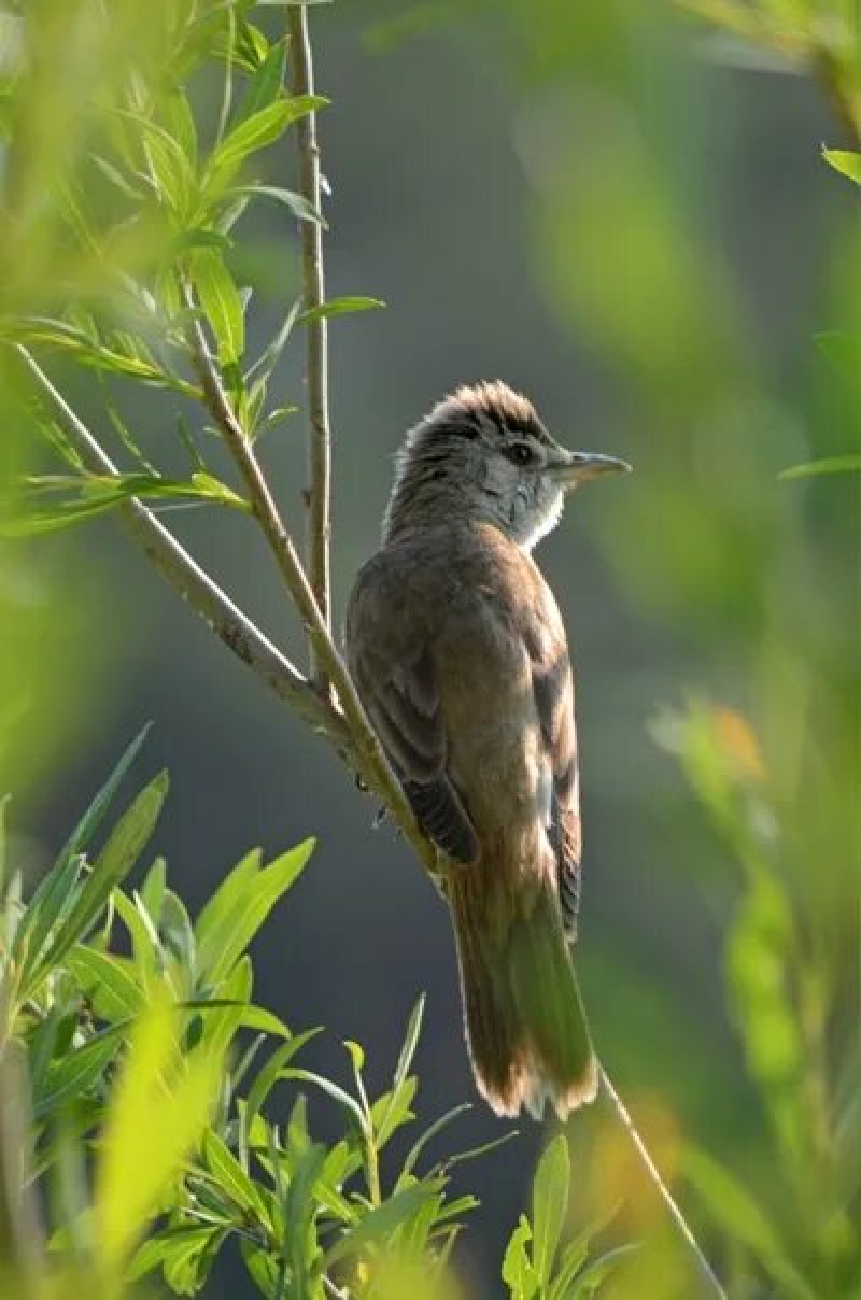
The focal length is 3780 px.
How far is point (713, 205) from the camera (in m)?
0.38
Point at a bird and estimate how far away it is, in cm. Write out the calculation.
Position in the image: (487, 724)
Edges: (455, 394), (532, 1111)
Apparent size = sqrt((532 - 455)**2 + (1111 - 394)**2) = 721 px
Real size ~ 17.5 cm
Distance from the camera = focal length * real size / apparent size = 3780 * 17.5 / 721 = 91.7 cm
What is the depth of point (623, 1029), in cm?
38.8
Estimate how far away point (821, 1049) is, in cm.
39.6
